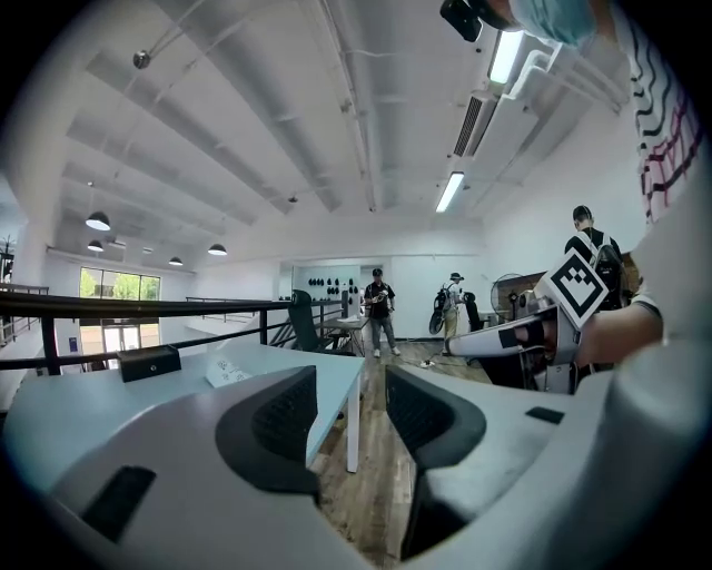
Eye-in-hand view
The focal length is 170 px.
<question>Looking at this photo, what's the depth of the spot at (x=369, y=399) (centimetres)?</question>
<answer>Roughly 162.7 cm</answer>
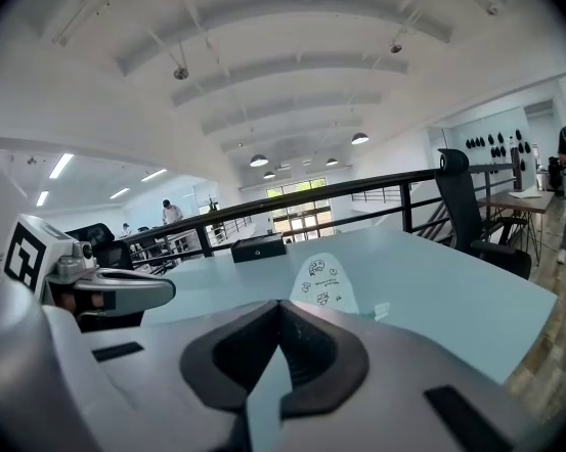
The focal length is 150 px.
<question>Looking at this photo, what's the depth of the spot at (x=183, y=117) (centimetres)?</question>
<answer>Roughly 301.6 cm</answer>
